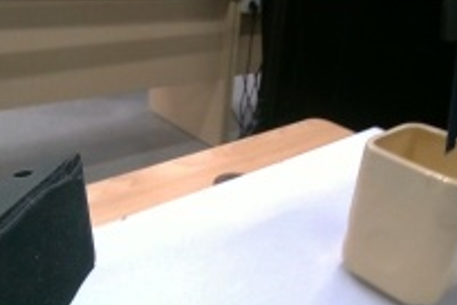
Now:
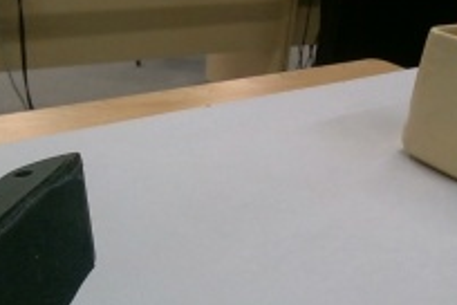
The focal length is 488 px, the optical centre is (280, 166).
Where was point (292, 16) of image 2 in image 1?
[234, 46]
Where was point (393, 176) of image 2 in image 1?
out of view
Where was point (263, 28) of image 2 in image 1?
[204, 59]
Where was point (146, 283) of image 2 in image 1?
out of view
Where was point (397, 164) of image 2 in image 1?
[339, 287]
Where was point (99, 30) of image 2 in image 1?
[26, 71]
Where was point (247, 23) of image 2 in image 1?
[187, 55]
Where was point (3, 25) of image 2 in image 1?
out of view
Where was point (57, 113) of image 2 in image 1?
out of view
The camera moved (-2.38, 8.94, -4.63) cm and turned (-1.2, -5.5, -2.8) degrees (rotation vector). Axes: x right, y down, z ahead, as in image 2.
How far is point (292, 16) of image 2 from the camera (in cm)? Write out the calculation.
In image 1: (234, 46)
Lens distortion: small
With the camera's turn undone = (234, 46) rotated by (1.2, 5.5, 2.8) degrees = (287, 35)
Shift in y = 35 - 16 = 19 px
Pixels from centre = 35 - 166 = -131 px
Depth = (focal length * move down - pixels from centre * move ahead) / shift = (488 * 8.94 - (-131) * (-4.63)) / 19 = (4362.72 - 606.53) / 19 = 3756.19 / 19 = 197.7 cm
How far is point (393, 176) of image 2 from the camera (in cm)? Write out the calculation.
In image 1: out of view, so can't triangulate
Depth by eye ≈ 40.0 cm
